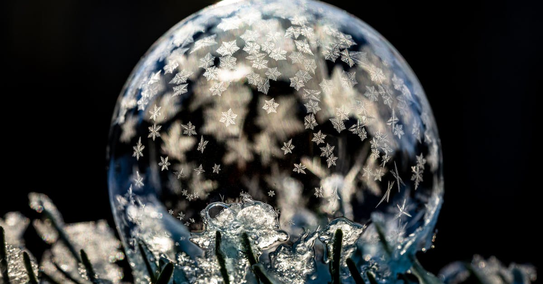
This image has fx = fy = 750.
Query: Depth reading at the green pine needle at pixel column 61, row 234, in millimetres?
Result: 116
